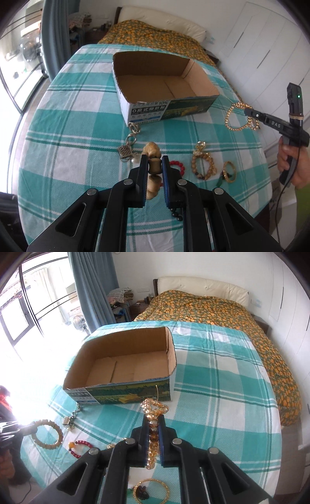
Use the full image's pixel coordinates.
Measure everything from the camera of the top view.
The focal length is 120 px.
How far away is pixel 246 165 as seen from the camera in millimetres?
314

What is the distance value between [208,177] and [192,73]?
35.6cm

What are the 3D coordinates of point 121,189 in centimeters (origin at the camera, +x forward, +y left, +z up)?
(6.5, 2.0, -3.7)

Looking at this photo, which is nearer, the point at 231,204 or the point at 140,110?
the point at 231,204

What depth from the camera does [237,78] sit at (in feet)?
5.897

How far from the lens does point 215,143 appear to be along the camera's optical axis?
0.323 m

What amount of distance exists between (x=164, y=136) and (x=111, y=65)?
339 millimetres

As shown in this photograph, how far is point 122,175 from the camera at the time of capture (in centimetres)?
21.5

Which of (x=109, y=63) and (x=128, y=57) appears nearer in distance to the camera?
(x=128, y=57)

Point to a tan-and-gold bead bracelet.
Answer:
(203,165)

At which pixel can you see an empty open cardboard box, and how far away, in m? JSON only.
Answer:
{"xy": [165, 108], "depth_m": 0.269}

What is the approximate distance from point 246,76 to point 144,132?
7.820 ft

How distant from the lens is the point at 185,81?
0.438 metres

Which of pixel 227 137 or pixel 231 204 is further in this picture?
pixel 227 137

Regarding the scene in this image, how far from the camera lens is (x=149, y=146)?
0.132 meters

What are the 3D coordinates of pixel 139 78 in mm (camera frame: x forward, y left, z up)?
(373, 47, 166)

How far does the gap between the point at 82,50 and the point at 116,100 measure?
421 mm

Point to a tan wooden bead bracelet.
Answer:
[153, 153]

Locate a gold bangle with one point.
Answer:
(229, 171)

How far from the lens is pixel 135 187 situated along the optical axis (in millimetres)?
71

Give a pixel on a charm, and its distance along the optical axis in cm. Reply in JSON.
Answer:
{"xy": [127, 147], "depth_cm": 23.9}

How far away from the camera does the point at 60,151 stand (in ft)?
0.647

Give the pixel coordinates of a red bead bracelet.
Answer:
(180, 165)
